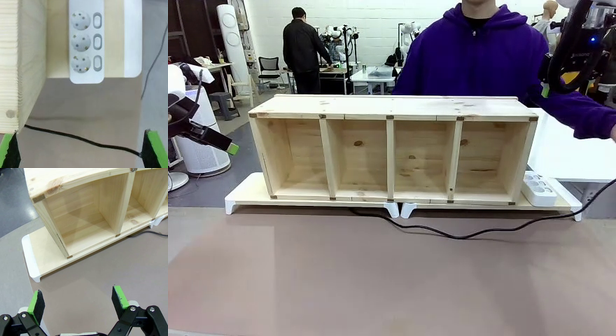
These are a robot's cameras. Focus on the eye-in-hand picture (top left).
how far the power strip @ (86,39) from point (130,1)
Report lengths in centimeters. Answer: 14 centimeters
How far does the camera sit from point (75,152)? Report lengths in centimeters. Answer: 57 centimeters
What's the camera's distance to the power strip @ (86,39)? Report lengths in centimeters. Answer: 43 centimeters
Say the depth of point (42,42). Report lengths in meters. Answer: 0.39 meters
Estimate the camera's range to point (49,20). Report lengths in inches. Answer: 18 inches
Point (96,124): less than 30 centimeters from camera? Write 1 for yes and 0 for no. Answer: 0
